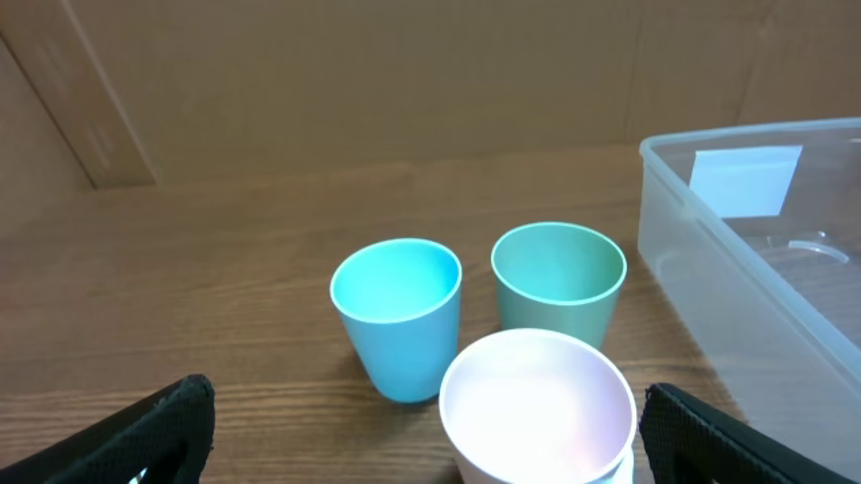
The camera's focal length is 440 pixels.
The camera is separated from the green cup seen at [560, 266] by 29 centimeters.
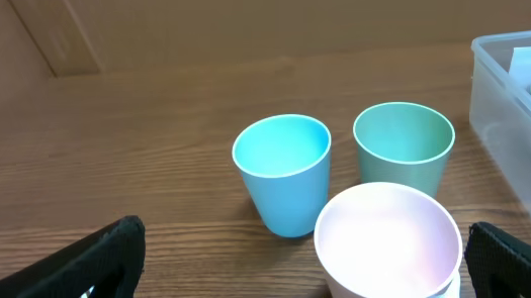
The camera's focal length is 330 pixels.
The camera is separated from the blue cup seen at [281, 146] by 29 centimeters.
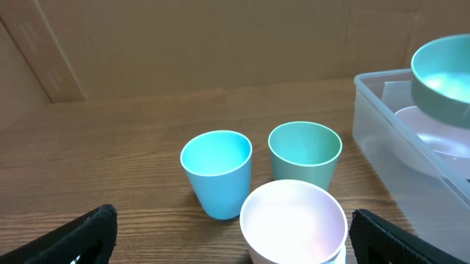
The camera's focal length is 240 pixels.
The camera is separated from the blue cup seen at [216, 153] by 29 centimeters.
